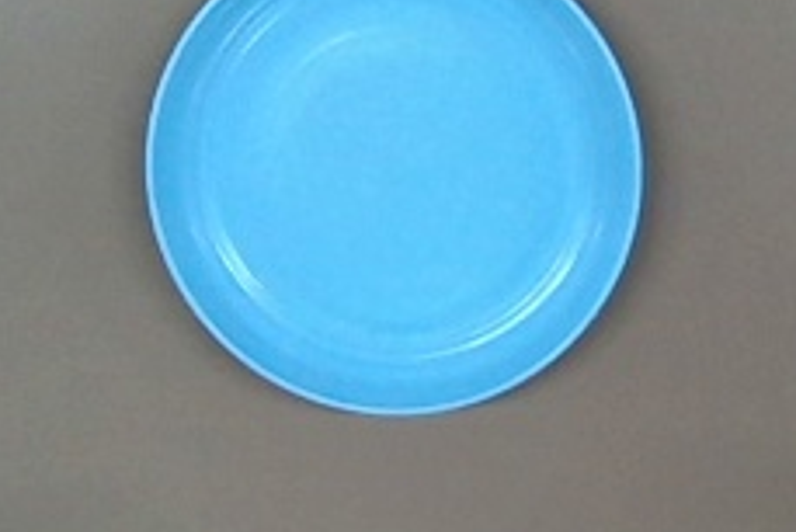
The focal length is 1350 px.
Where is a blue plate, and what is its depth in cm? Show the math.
Position in the image: (391, 126)
Edges: (147, 166), (641, 166)
Span in pixels = 641 - 147 = 494 px
True span: about 20.0 cm
Distance from the camera = focal length * true span / span in pixels = 1350 * 20.0 / 494 = 54.7 cm
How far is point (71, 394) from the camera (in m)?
0.589
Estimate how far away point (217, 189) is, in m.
0.559
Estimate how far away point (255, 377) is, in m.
0.586
